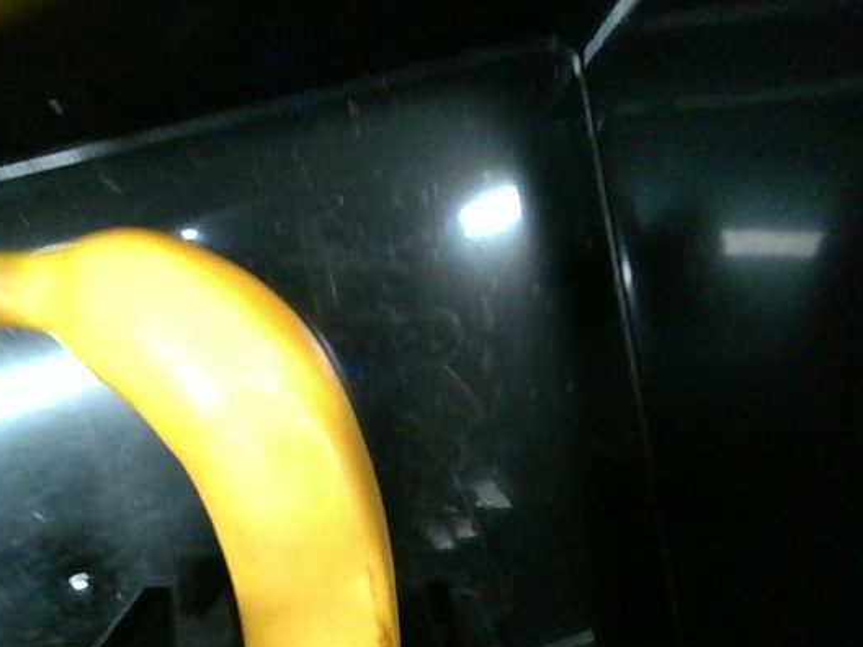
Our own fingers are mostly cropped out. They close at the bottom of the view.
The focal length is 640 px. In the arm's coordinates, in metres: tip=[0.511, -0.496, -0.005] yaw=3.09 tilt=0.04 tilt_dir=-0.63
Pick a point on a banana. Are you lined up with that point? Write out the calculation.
Banana: at (218, 363)
Where the gripper would land: (308, 638)
Offset right in the picture: about -0.012 m
Offset up in the picture: about 0.072 m
Picture right, in the arm's axes = (cos(yaw), sin(yaw)) = (cos(3.09), sin(3.09)) = (-0.999, 0.052)
Picture up, in the arm's axes = (-sin(yaw), cos(yaw)) = (-0.052, -0.999)
Move = offset right * picture right + offset up * picture up = -0.012 * (-0.999, 0.052) + 0.072 * (-0.052, -0.999) = (0.008, -0.073) m
Goal = tip + move = (0.511, -0.496) + (0.008, -0.073) = (0.519, -0.569) m
Distance to move = sqrt(0.008^2 + (-0.073)^2) = 0.073 m
Lined up (within 0.02 m)? 0.073 >= 0.02, so no
